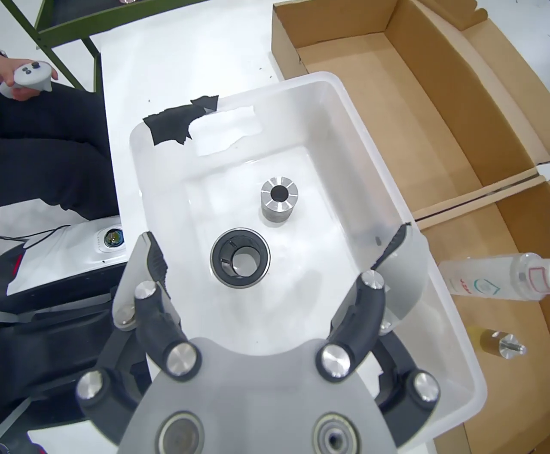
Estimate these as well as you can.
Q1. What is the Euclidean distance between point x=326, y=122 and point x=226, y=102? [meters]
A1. 0.104 m.

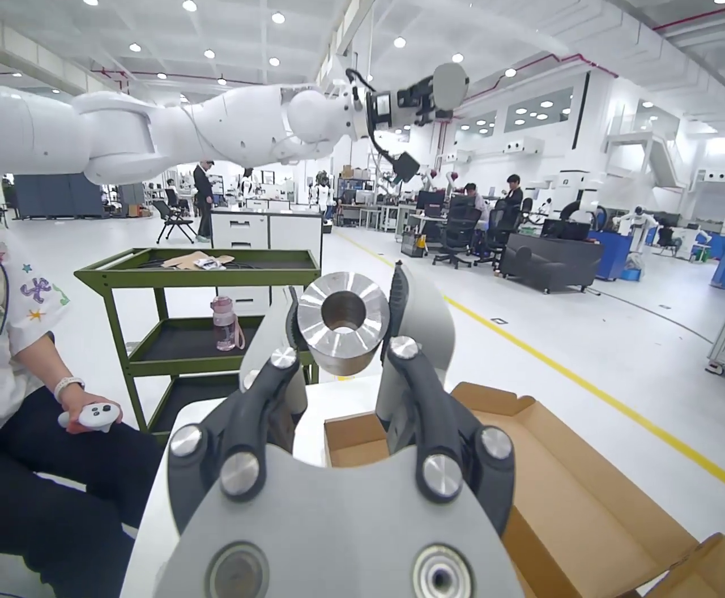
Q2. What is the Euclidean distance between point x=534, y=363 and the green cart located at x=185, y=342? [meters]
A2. 1.932 m.

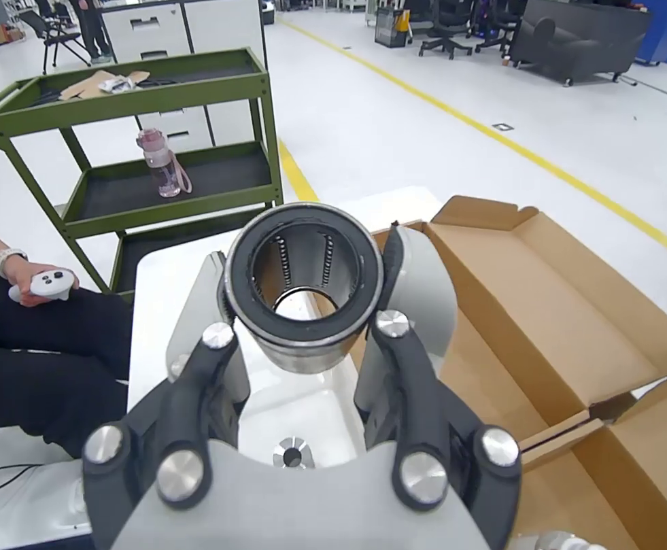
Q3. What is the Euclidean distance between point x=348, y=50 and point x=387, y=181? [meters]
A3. 2.748 m.

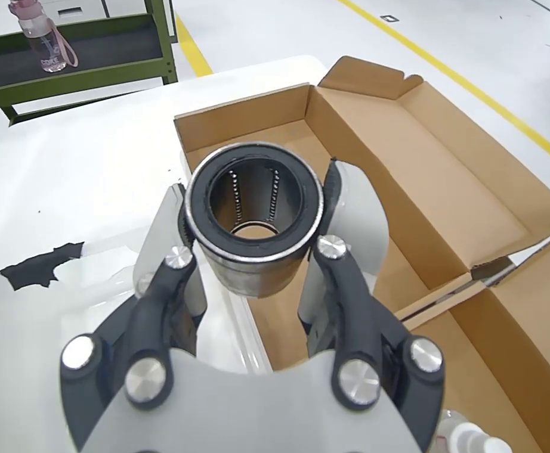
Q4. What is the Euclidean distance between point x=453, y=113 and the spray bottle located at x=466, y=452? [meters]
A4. 0.461 m.

